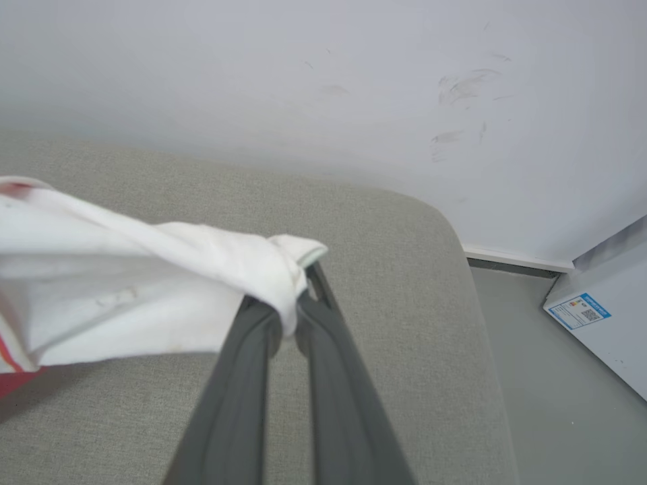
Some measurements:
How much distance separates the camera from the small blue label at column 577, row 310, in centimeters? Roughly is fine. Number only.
82
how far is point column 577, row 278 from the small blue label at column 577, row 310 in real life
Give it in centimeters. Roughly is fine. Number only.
9
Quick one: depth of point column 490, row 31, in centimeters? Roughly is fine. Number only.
45
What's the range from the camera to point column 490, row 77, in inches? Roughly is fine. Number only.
20
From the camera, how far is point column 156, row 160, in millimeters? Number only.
436
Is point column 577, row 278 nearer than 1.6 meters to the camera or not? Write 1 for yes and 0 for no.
1
